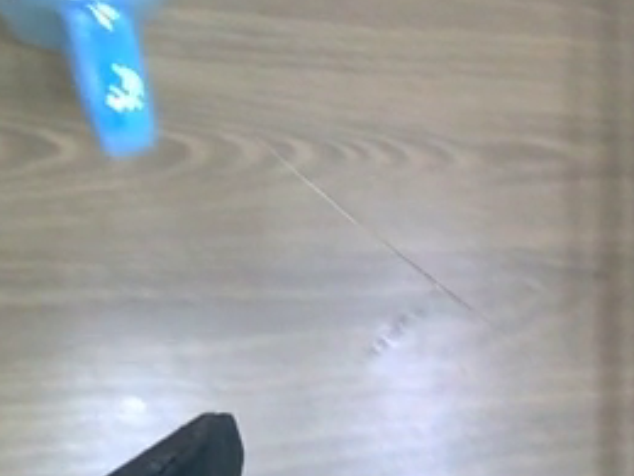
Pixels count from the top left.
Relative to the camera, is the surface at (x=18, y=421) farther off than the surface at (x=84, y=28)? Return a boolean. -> true
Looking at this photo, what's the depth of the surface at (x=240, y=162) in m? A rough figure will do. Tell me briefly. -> Looks like 0.41 m.
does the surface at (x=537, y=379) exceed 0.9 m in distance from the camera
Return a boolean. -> false
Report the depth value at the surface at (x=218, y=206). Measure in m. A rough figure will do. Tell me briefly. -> 0.41 m or so.
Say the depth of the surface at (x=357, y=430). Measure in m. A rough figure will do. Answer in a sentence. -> I'd say 0.43 m.
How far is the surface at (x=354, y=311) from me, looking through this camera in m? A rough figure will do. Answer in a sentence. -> I'd say 0.43 m.
